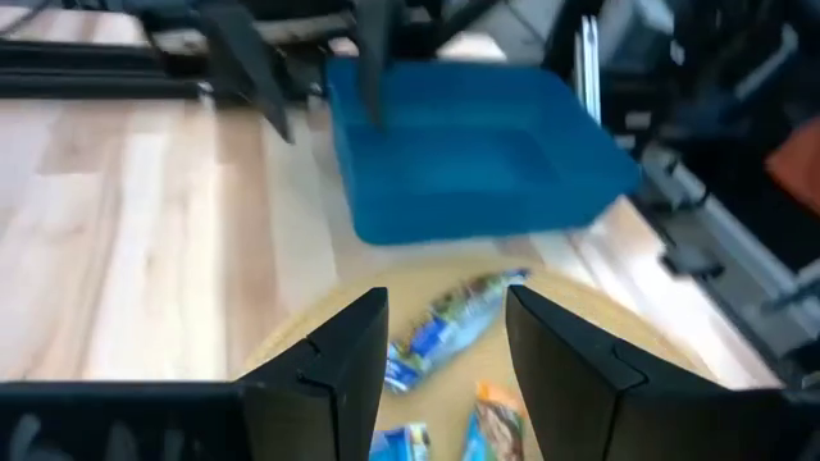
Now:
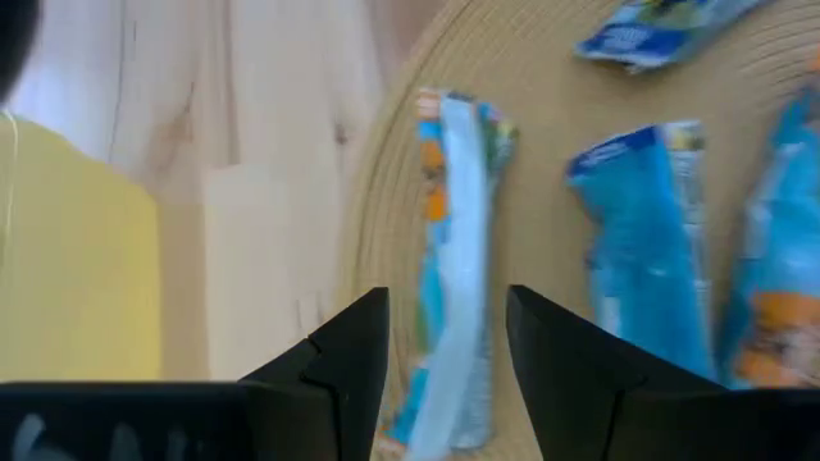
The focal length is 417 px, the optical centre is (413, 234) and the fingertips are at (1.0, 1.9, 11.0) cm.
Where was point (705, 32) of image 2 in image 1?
[424, 373]
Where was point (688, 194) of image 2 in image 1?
out of view
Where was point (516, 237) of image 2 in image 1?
out of view
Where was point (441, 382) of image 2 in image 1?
out of view
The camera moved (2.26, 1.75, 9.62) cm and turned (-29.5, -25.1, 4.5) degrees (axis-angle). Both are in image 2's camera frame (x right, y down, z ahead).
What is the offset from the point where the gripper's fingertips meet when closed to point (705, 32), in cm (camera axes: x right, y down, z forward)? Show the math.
In image 1: (424, 373)
Lens distortion: small
Corrected for the turn = (424, 373) rotated by (29.5, 25.1, -4.5) degrees = (625, 143)
Shift in y = 143 - 32 = 111 px
Pixels from centre = 143 - 234 = -91 px
Depth = (focal length * move down - pixels from centre * move ahead) / shift = (417 * 1.75 - (-91) * 9.62) / 111 = (729.75 - (-875.42)) / 111 = 1605.17 / 111 = 14.5 cm
Right of the camera ~ 10.4 cm
Down from the camera ~ -7.1 cm
From the fingertips = (right, down, depth) - fingertips = (10.4, -7.1, 14.5) - (1.0, 1.9, 11.0) = (9.4, -9.0, 3.5) cm
Between the fingers? no
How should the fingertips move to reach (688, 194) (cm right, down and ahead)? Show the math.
In image 1: out of view, so can't triangulate
Estimated depth ~ 13.1 cm
Right of the camera ~ 8.8 cm
Down from the camera ~ -1.3 cm
From the fingertips = (right, down, depth) - fingertips = (8.8, -1.3, 13.1) - (1.0, 1.9, 11.0) = (7.8, -3.2, 2.1) cm
Between the fingers? no
